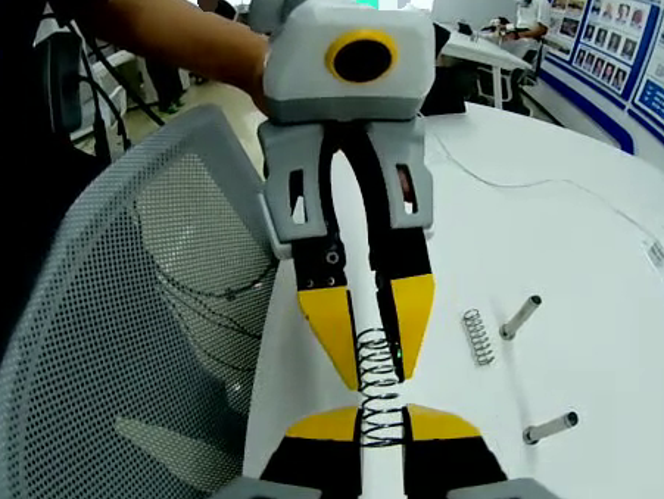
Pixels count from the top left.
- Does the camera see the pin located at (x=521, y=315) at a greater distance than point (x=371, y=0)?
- Yes
